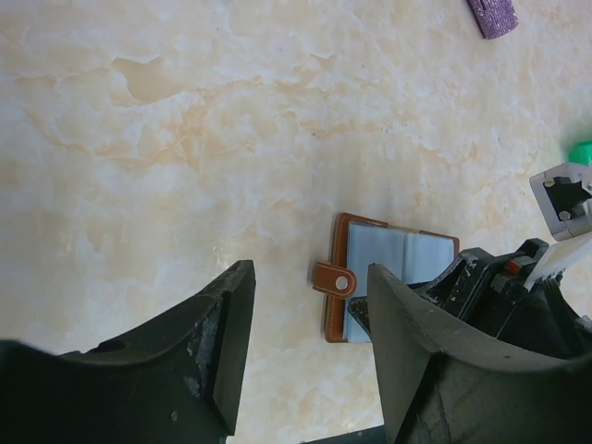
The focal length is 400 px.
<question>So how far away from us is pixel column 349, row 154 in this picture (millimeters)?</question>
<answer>341 millimetres</answer>
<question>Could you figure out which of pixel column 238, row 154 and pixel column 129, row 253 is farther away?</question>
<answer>Pixel column 238, row 154</answer>
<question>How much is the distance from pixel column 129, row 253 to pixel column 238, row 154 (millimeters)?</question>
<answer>98 millimetres</answer>
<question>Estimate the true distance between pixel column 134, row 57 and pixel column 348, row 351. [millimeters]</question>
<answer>266 millimetres</answer>
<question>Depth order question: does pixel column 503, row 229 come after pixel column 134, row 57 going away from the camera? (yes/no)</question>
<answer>Yes</answer>
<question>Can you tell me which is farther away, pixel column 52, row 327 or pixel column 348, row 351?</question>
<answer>Pixel column 348, row 351</answer>
